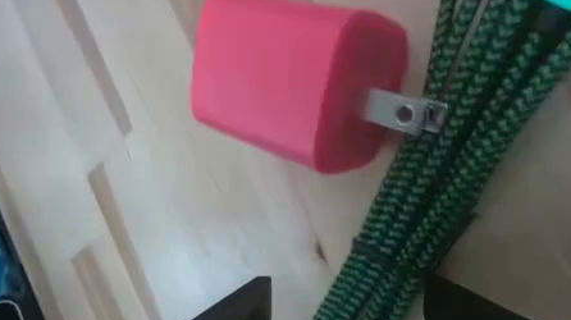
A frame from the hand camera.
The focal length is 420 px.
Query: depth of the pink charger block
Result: 8.3 centimetres.
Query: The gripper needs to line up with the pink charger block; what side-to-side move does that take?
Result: Left: 1.5 centimetres.
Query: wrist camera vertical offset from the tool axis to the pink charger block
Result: Up: 5.0 centimetres.
